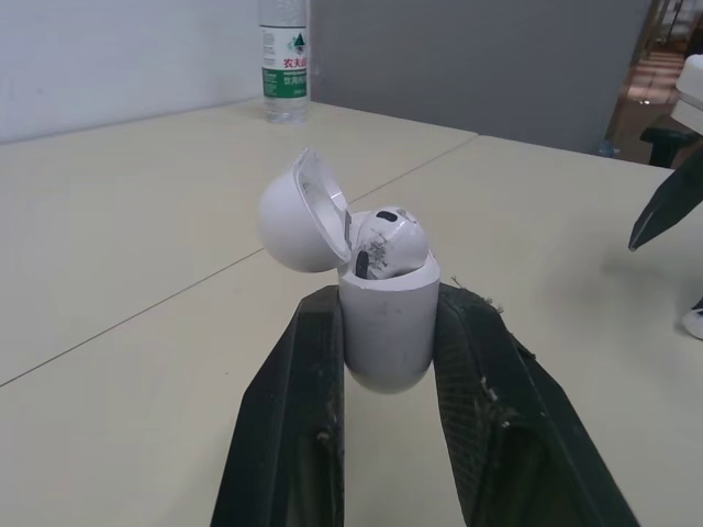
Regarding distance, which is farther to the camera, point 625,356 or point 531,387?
point 625,356

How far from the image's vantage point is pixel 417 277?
0.077 metres

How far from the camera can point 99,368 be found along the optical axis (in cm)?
20.3

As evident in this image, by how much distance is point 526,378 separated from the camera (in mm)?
64

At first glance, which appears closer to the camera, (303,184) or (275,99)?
(303,184)

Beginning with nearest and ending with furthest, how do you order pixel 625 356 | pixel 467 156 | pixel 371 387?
pixel 371 387 → pixel 625 356 → pixel 467 156

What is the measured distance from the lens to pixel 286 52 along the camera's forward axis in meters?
0.576

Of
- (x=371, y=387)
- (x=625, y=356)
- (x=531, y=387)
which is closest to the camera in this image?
(x=531, y=387)

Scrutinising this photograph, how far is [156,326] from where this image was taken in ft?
0.752

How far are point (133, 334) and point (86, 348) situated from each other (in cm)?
2.2

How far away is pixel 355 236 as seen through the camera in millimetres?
79

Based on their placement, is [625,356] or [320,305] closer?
[320,305]

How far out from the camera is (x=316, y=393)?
2.45 inches

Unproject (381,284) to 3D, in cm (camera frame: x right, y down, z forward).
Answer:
(0.5, 0.4, 7.6)

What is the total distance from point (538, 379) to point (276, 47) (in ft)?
1.995

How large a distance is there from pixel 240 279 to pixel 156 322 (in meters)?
0.056

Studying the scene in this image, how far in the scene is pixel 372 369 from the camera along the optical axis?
0.084 m

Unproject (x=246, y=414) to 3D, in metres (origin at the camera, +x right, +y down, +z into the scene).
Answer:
(-0.015, 0.022, 0.063)

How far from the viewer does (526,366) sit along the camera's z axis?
2.58 inches

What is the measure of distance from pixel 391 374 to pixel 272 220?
0.037 metres

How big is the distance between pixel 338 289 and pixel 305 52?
1.956 ft

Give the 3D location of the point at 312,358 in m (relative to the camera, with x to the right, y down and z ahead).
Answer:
(-0.006, 0.015, 0.066)
